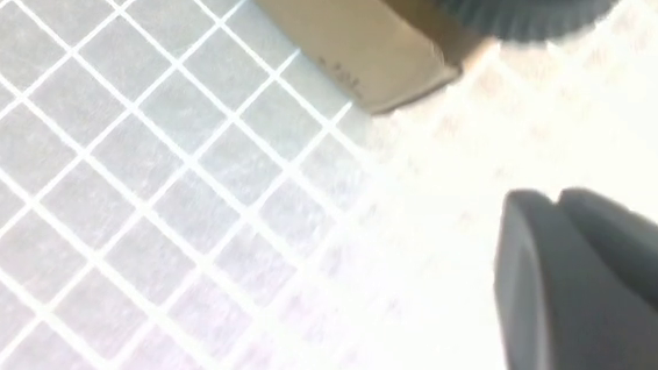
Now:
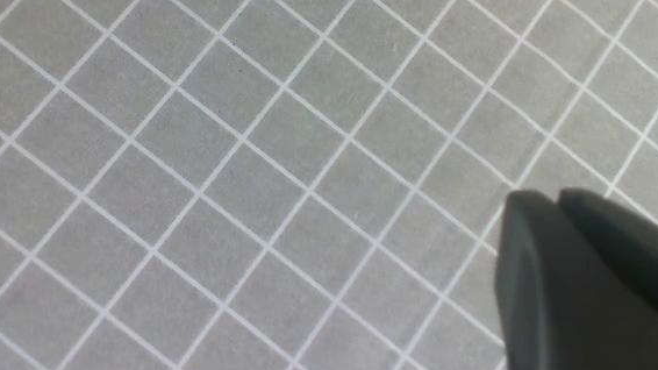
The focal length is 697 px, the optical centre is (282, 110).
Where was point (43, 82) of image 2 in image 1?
out of view
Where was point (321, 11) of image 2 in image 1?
[247, 190]
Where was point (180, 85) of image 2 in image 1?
[100, 261]
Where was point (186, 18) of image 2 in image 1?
[114, 192]
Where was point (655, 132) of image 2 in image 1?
hidden
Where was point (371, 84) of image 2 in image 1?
[289, 267]
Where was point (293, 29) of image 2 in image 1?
[219, 208]
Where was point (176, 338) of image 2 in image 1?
out of view
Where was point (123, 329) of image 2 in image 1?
out of view
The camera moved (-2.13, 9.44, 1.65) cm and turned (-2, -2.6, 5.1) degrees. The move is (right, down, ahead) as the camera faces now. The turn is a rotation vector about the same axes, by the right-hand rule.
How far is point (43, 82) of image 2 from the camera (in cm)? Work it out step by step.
In image 1: out of view, so can't triangulate
Depth by eye ≈ 38.3 cm
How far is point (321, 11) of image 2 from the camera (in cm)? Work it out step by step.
In image 1: (247, 190)
Lens distortion: small
With the camera's turn undone = (247, 190) rotated by (2, 2.6, -5.1) degrees = (285, 167)
Disparity in y = 167 - 11 = 156 px
Pixels from centre = 167 - 110 = 57 px
Depth = (focal length × move down - pixels from centre × move ahead) / disparity = (697 × 9.44 - 57 × 1.65) / 156 = (6579.68 - 94.05) / 156 = 6485.63 / 156 = 41.6 cm
